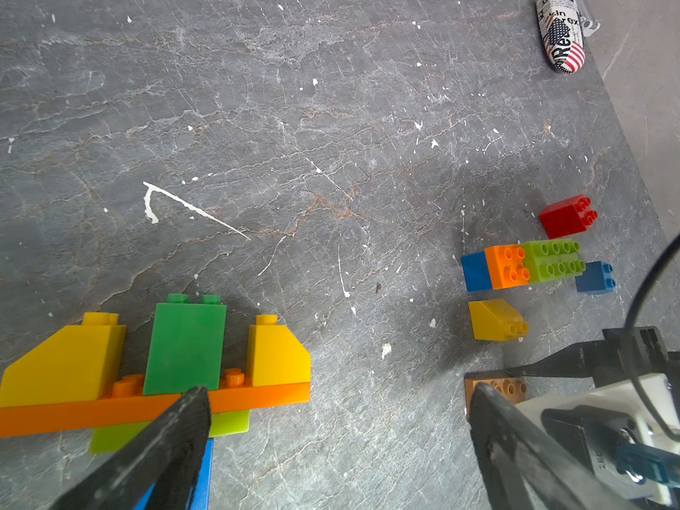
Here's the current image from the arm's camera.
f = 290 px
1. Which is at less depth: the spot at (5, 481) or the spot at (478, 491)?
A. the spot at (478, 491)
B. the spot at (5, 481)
B
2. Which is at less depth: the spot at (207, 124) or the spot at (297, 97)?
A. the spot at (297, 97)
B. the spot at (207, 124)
B
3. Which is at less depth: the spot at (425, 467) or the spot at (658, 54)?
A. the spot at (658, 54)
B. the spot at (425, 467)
B
